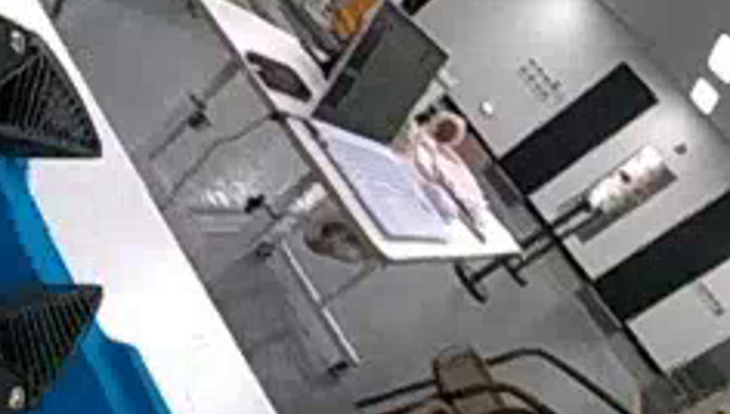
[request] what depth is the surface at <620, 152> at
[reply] 8.25 meters.
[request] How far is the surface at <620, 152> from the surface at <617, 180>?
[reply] 0.34 meters.
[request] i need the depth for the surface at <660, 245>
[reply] 8.37 meters.
